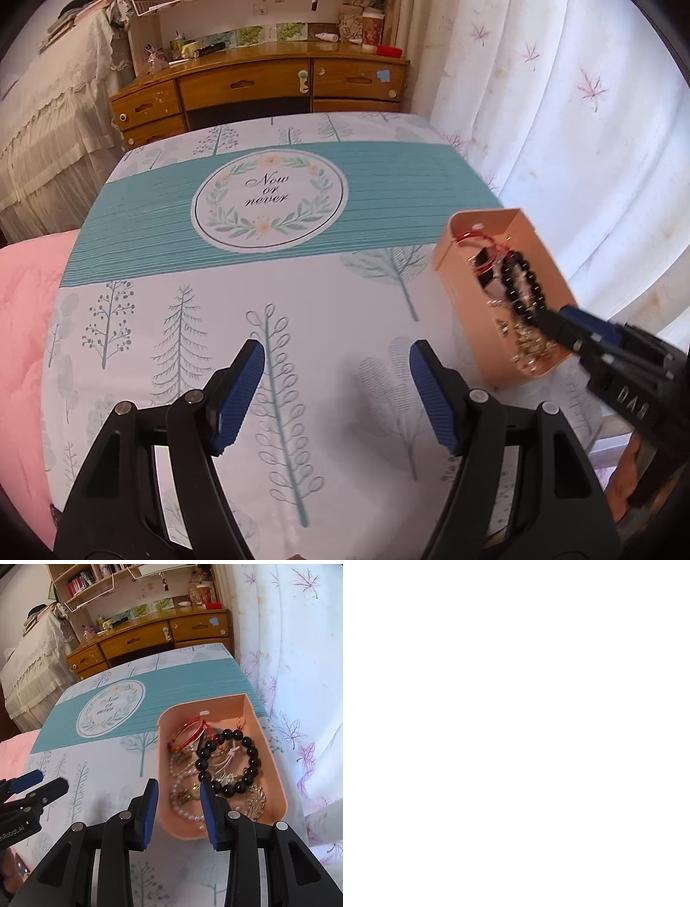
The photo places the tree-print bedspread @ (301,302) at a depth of 235mm.
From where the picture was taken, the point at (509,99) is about 365mm away.
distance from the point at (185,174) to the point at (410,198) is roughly 336mm
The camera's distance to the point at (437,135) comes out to 455mm.
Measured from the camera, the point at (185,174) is 343mm away.
